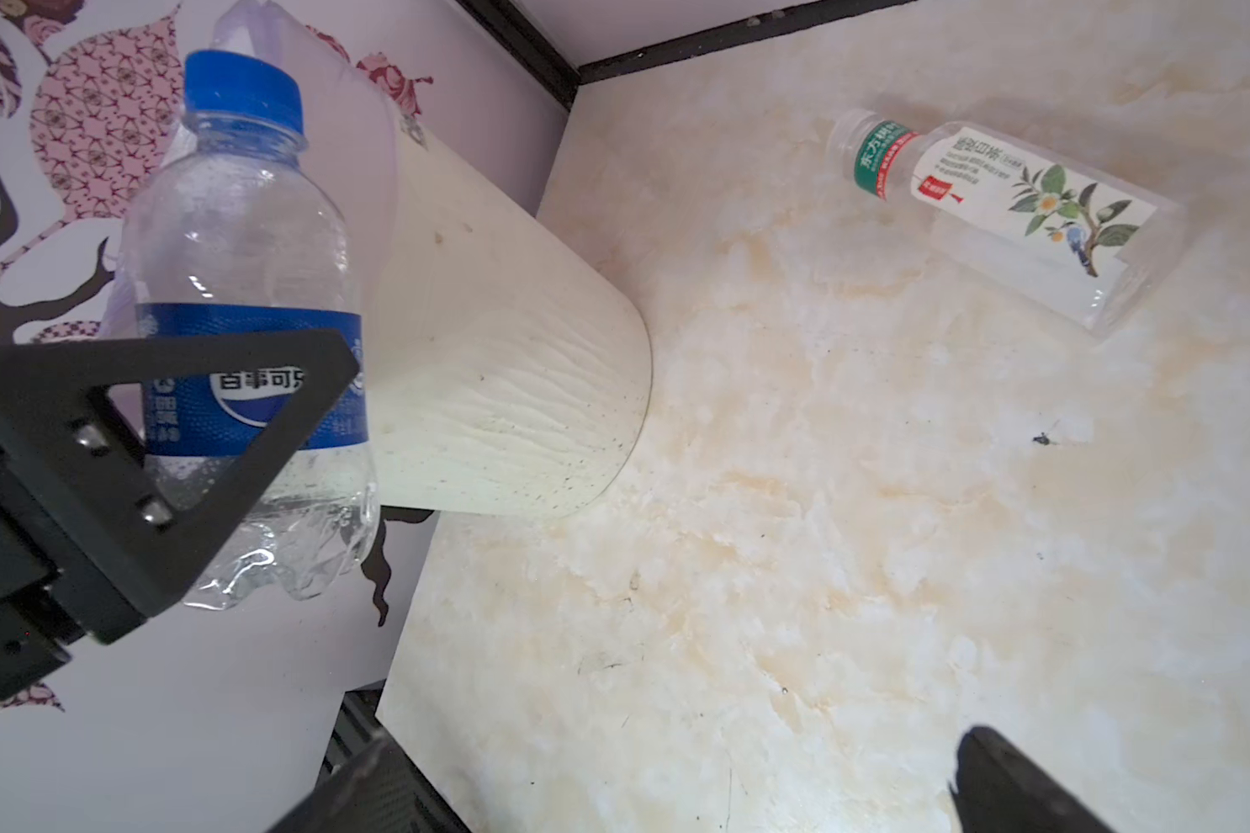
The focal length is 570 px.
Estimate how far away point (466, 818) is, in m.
0.500
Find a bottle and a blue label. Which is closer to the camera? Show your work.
Bottle: at (1076, 238), depth ~ 26.9 cm
Blue label: at (212, 413), depth ~ 16.1 cm
Comparison: 16.1 < 26.9
Closer: blue label
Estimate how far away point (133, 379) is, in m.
0.139
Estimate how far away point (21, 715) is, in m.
0.456
